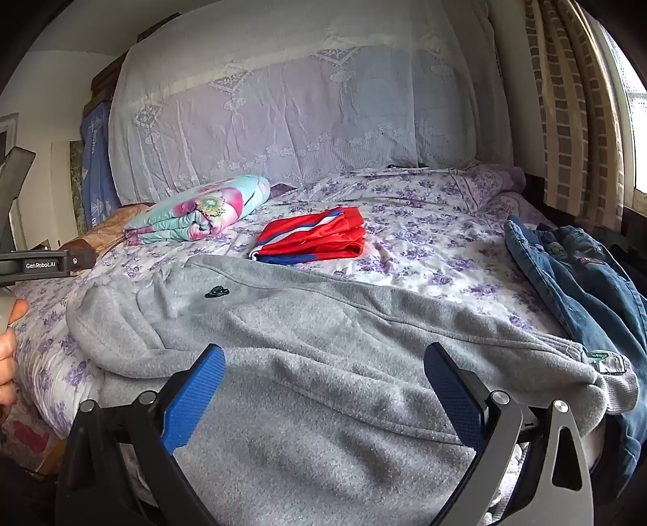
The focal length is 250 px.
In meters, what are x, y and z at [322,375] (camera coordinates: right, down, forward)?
(-0.002, 0.068, 0.162)

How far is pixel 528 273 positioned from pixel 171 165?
4.270 ft

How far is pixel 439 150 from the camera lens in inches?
29.89

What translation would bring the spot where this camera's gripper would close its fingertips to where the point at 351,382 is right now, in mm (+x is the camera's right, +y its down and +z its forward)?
(16, 35, 26)

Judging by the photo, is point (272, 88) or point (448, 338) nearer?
point (448, 338)

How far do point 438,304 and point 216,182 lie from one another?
3.092 feet

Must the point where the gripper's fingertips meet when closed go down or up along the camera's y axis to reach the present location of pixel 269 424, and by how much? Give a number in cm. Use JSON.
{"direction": "down", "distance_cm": 6.6}

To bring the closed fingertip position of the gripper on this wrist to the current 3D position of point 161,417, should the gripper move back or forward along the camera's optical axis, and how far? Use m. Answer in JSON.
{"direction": "back", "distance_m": 0.072}

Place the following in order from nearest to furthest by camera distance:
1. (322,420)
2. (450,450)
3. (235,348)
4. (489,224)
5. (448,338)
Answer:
(450,450)
(322,420)
(235,348)
(448,338)
(489,224)

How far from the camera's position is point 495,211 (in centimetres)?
65.6

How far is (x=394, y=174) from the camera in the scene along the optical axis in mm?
792

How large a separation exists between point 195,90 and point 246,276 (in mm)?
985

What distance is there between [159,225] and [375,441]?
80.2cm

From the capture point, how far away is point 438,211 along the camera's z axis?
685 millimetres

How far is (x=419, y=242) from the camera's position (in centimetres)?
50.1

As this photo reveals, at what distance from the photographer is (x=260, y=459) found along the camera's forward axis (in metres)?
0.12

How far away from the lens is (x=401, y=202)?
735 millimetres

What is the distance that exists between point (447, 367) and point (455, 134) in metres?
0.95

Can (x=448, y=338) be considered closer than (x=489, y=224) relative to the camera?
Yes

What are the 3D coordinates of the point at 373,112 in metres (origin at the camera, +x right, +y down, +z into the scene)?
(0.173, -0.583, 0.745)

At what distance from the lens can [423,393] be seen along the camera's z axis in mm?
142

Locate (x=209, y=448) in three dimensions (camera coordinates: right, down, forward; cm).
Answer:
(-7.9, 11.8, 12.7)

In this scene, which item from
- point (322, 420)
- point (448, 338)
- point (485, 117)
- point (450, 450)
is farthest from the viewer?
point (485, 117)

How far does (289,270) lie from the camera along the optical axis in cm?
38.0

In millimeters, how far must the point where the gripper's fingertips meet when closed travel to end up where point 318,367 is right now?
46

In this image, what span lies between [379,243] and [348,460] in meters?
0.43

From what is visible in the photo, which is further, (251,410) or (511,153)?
(511,153)
